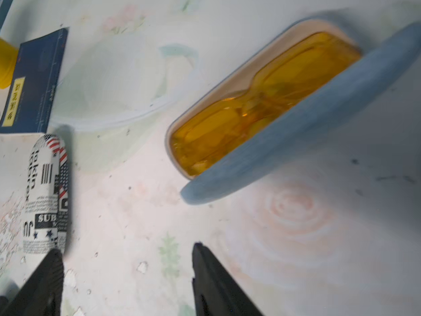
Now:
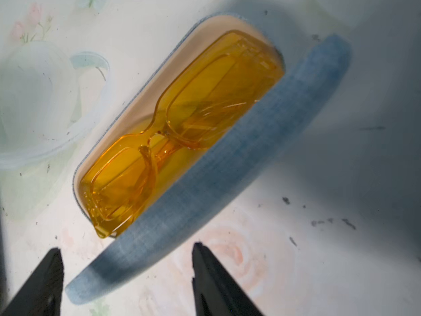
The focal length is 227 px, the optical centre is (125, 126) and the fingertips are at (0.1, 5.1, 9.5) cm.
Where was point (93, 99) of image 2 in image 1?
[179, 80]
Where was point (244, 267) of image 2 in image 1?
[313, 211]
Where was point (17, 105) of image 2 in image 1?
[102, 81]
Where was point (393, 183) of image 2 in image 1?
out of view
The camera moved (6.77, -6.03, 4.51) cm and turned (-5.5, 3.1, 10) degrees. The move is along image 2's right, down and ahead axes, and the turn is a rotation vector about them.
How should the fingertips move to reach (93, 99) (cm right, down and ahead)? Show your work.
Same point in image 1: (179, 80)
Lens distortion: small
Without the rotation = (179, 80) rotated by (5.5, -3.1, -10) degrees = (157, 50)
Parallax in x = 157 − 93 = 64 px
Pixels from centre = 157 − 125 = 32 px
Depth = (focal length × move right − pixels from centre × move ahead) ÷ parallax = (227 × 6.77 − 32 × 4.51) ÷ 64 = (1536.79 − 144.32) ÷ 64 = 1392.47 ÷ 64 = 21.8 cm
Right of the camera ≈ -3.1 cm
Down from the camera ≈ -2.4 cm
Offset = (right, down, depth) − fingertips = (-3.1, -2.4, 21.8) − (0.1, 5.1, 9.5) = (-3.2, -7.5, 12.3) cm
Would the fingertips close on that exact spot? no
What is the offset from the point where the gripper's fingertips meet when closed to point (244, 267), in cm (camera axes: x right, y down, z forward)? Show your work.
Same point in image 1: (313, 211)
Lens distortion: small
Without the rotation = (313, 211) rotated by (5.5, -3.1, -10) degrees = (298, 154)
Parallax in y = 154 − 267 = -113 px
Pixels from centre = 154 − 126 = 28 px
Depth = (focal length × move down − pixels from centre × move ahead) ÷ parallax = (227 × (-6.03) − 28 × 4.51) ÷ (-113) = (-1368.81 − 126.28) ÷ (-113) = -1495.09 ÷ (-113) = 13.2 cm
Right of the camera ≈ 6.9 cm
Down from the camera ≈ 7.6 cm
Offset = (right, down, depth) − fingertips = (6.9, 7.6, 13.2) − (0.1, 5.1, 9.5) = (6.8, 2.5, 3.7) cm
Would the fingertips close on that exact spot? no
